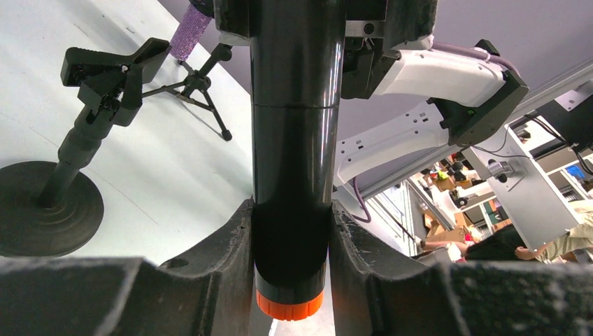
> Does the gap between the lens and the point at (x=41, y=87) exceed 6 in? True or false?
True
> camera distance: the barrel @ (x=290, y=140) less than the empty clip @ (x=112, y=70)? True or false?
True
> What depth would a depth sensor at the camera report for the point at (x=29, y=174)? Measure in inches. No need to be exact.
12 in
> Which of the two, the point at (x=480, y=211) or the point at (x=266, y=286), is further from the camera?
The point at (x=480, y=211)
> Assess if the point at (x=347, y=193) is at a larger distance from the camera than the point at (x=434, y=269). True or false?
True
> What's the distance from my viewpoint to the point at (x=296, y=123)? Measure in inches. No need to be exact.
4 in
